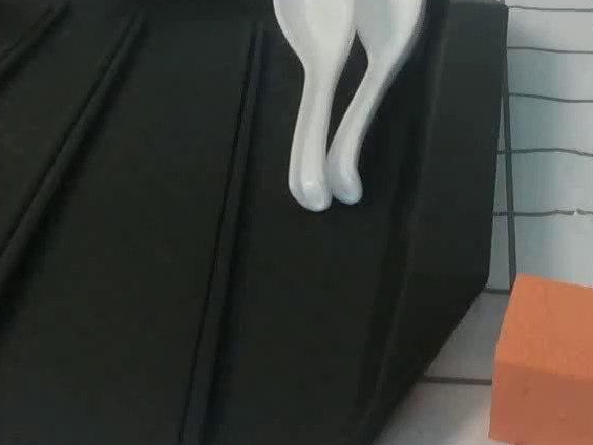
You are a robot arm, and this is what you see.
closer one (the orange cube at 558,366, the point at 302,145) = the orange cube at 558,366
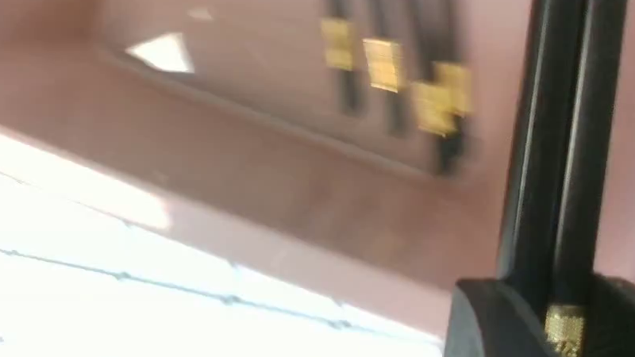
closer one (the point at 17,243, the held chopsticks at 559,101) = the held chopsticks at 559,101
